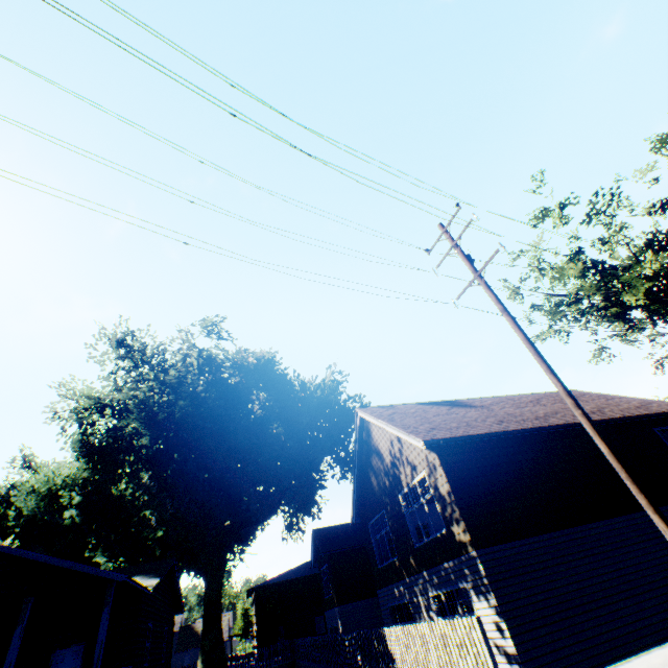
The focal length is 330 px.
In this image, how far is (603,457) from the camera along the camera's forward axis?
44.0 feet

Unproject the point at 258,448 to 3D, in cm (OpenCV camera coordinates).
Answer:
(-802, 1212, 3541)

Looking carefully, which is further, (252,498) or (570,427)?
(252,498)

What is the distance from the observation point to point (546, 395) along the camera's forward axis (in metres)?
21.3

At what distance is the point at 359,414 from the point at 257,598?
38483 mm

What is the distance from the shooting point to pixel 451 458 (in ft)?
39.4

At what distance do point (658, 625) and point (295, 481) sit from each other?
121 ft

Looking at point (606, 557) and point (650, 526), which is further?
point (650, 526)

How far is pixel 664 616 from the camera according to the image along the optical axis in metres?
9.93

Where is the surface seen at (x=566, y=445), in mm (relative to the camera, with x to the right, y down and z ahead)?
(9349, 4475, 13445)

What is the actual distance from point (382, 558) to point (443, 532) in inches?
337

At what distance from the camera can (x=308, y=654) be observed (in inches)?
891

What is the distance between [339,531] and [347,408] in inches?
427

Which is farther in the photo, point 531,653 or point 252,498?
point 252,498

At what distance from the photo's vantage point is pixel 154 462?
27.2m

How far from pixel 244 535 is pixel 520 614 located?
31.7 m

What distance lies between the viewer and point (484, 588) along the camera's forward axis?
9.72 metres

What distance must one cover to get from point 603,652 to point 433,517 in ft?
38.1

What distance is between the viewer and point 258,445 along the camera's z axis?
35406 mm

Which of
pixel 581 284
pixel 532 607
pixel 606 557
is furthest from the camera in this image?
pixel 581 284

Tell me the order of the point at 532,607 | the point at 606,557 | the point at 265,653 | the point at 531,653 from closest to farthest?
the point at 531,653 → the point at 532,607 → the point at 606,557 → the point at 265,653

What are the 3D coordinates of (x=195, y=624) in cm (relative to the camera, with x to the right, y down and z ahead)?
(-3129, 6576, 7556)

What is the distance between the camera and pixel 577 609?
9.60 metres
